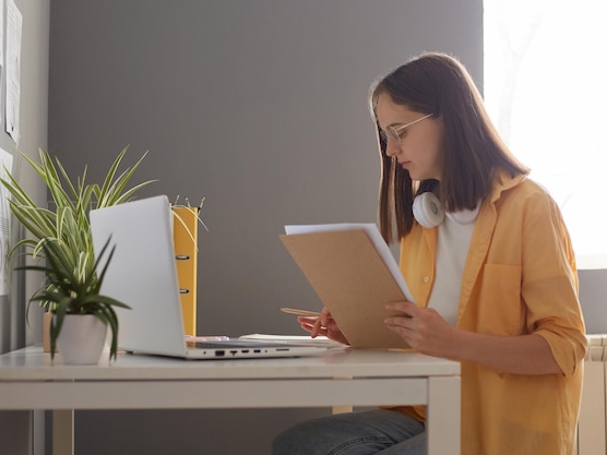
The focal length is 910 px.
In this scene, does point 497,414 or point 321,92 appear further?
point 321,92

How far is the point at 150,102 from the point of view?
2780 mm

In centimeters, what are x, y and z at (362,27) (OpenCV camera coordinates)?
(19, -63, 288)

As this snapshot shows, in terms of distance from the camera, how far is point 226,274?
9.09 feet

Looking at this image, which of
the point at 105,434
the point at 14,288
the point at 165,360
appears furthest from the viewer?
the point at 105,434

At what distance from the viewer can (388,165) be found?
2160mm

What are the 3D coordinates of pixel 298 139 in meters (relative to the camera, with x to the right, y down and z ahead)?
(-0.02, -0.27, 2.82)

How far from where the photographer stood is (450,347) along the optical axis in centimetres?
167

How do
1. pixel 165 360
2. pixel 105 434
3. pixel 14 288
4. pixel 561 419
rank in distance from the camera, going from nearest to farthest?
pixel 165 360 < pixel 561 419 < pixel 14 288 < pixel 105 434

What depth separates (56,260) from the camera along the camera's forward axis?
1474mm

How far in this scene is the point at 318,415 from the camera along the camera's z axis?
9.08ft

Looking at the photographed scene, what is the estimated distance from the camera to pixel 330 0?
2.87 metres

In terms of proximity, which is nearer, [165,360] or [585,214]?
[165,360]

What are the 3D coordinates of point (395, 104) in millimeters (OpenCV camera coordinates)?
(202, -271, 2001)

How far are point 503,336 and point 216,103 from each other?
1.39 m

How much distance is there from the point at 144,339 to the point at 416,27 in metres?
1.74

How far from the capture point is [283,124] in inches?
111

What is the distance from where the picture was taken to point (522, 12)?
10.4 feet

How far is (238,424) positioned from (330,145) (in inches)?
35.4

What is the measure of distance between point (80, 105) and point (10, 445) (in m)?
1.15

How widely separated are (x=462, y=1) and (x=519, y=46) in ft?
1.21

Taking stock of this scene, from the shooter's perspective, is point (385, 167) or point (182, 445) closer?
point (385, 167)

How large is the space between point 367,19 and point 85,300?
5.90 feet
